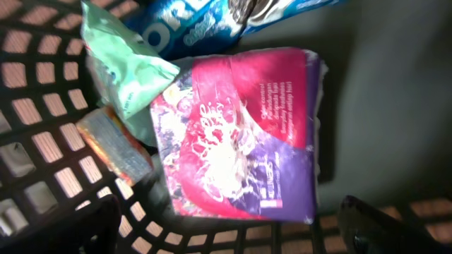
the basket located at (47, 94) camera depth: 20.0 cm.
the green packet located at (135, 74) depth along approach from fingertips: 8.0 cm.
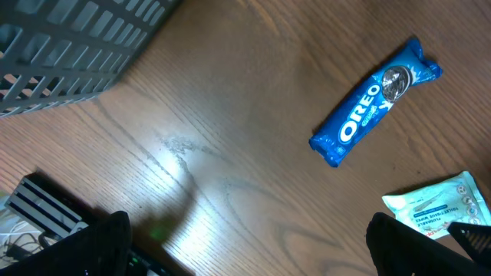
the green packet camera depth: 37.7 cm.
